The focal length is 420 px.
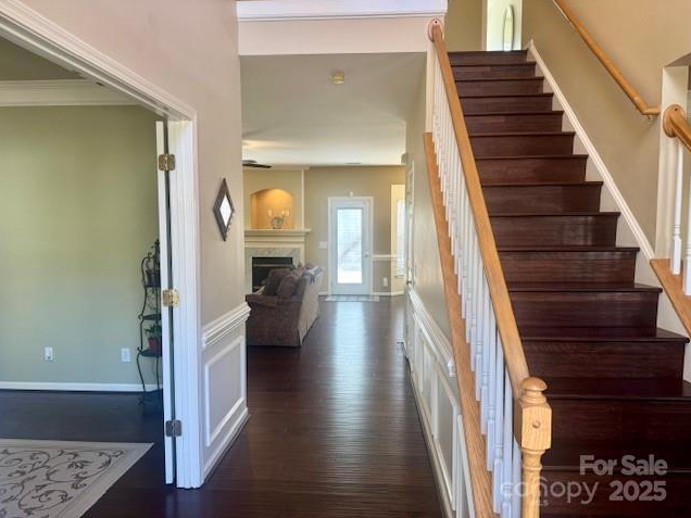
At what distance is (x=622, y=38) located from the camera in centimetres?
250

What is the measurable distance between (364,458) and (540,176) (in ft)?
7.26

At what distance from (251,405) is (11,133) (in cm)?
309

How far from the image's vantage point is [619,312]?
2.14m

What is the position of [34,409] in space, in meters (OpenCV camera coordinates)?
(-2.49, 1.21, 3.39)

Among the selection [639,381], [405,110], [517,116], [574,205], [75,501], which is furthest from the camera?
[405,110]

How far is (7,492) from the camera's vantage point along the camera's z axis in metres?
2.35

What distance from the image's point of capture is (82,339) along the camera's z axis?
3739 mm

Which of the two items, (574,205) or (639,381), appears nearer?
(639,381)

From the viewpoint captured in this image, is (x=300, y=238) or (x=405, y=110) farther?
(x=300, y=238)

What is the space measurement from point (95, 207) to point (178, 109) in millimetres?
2068

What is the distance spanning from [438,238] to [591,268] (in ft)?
3.04

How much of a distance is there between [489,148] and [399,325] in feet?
12.5

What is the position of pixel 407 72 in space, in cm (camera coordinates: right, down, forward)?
(49, -148, 335)

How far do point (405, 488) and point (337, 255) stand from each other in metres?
6.97

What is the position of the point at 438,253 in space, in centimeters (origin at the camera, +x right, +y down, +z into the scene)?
(49, -3, 224)

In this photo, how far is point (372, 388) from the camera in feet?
12.8

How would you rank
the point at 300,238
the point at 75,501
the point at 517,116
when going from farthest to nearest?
1. the point at 300,238
2. the point at 517,116
3. the point at 75,501

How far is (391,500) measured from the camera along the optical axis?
232 cm

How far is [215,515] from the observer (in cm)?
220

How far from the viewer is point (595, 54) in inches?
101

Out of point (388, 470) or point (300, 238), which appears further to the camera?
point (300, 238)

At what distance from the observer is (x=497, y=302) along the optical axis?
4.15 ft
